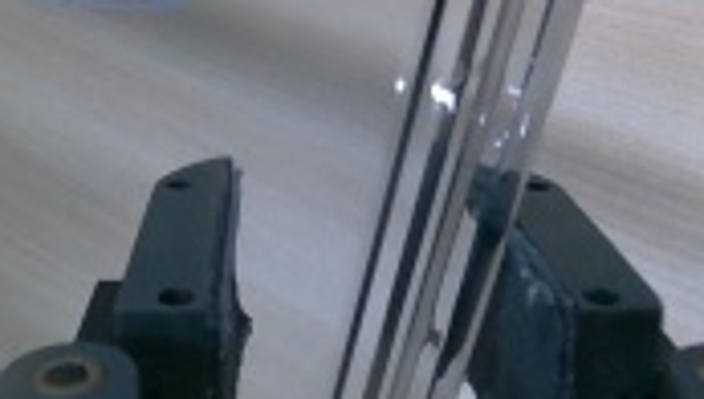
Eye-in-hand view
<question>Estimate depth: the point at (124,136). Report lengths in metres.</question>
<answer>Approximately 0.205 metres.</answer>
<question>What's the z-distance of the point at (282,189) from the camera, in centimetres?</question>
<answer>Approximately 18.5 centimetres.</answer>
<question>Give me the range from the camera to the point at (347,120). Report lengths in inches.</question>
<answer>Approximately 7.4 inches.</answer>
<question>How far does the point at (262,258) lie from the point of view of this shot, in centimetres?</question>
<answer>Approximately 17.8 centimetres.</answer>
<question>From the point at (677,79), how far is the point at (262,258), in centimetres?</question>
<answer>Approximately 8.6 centimetres.</answer>
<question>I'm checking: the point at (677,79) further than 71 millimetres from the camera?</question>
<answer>Yes.</answer>
